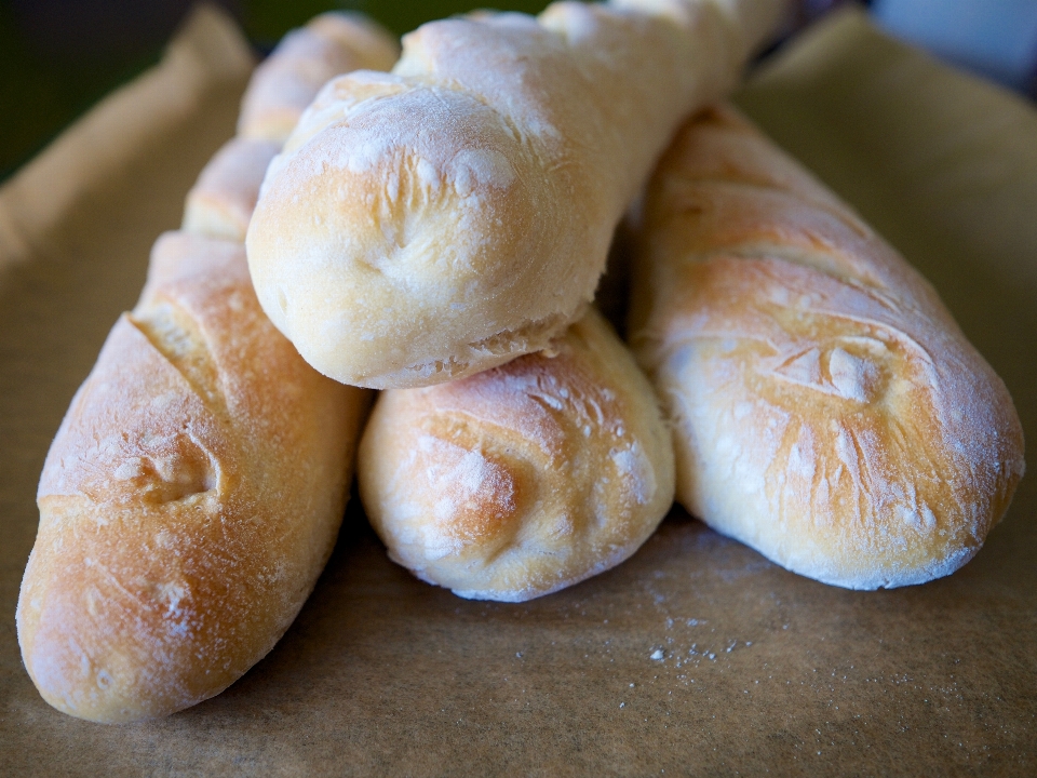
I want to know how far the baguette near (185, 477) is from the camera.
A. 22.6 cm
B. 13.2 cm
A. 22.6 cm
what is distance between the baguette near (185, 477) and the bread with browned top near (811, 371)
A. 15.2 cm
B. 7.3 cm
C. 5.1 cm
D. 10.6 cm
A. 15.2 cm
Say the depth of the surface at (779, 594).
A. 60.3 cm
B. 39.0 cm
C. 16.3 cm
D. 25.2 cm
D. 25.2 cm
